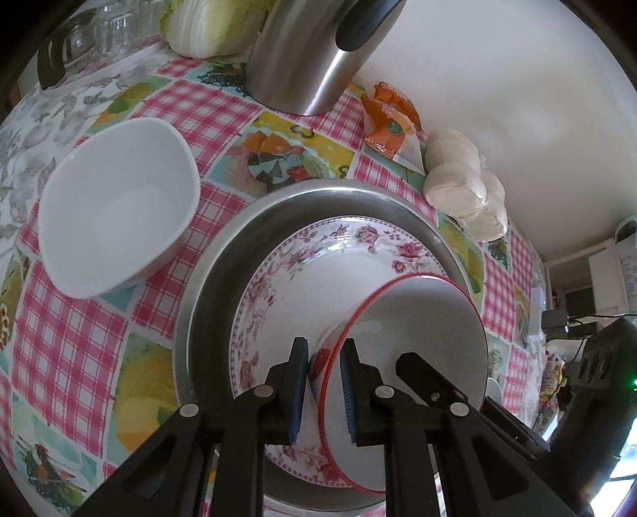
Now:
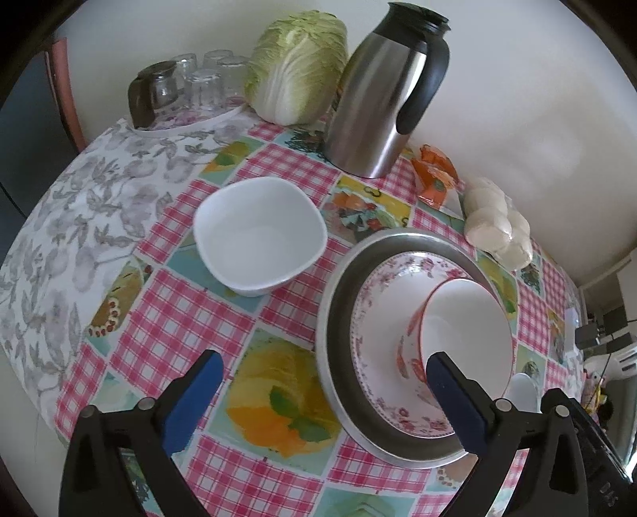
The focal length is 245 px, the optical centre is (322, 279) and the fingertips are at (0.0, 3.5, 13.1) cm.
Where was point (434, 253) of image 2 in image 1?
[381, 219]
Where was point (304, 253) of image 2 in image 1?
[170, 225]
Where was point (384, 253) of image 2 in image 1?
[297, 221]
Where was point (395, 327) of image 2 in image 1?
[315, 332]
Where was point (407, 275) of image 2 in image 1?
[336, 252]
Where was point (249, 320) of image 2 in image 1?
[121, 322]
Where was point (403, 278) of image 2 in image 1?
[328, 257]
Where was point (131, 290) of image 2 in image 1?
[15, 292]
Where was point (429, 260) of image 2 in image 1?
[372, 229]
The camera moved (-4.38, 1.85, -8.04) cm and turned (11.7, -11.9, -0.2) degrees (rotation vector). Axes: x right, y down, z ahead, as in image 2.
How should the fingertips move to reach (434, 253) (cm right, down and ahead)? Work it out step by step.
In image 1: (381, 219)
Lens distortion: small
Without the rotation = (381, 219) rotated by (-11.7, 11.9, 0.2) degrees = (436, 268)
Parallax in y = 268 - 253 = 15 px
Pixels from centre = 268 - 279 = -11 px
Depth = (focal length · move down - pixels from centre · move ahead) / parallax = (245 · 1.85 - (-11) · (-8.04)) / 15 = (453.25 - 88.44) / 15 = 364.81 / 15 = 24.3 cm
Right of the camera ≈ 12.1 cm
Down from the camera ≈ -2.9 cm
From the fingertips = (right, down, depth) - fingertips = (12.1, -2.9, 24.3) - (0.0, 3.5, 13.1) = (12.1, -6.4, 11.2) cm
Between the fingers? no
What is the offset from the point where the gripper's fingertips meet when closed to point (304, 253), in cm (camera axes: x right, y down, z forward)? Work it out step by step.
In image 1: (170, 225)
Lens distortion: too large to triangulate
Depth by eye ≈ 21.4 cm
Right of the camera = (x - centre x) · depth / focal length = (304 - 322) · 21.4 / 245 = -1.6 cm
Down from the camera = (y - centre y) · depth / focal length = (253 - 279) · 21.4 / 245 = -2.3 cm
From the fingertips = (right, down, depth) - fingertips = (-1.6, -2.3, 21.4) - (0.0, 3.5, 13.1) = (-1.6, -5.8, 8.3) cm
Between the fingers? no
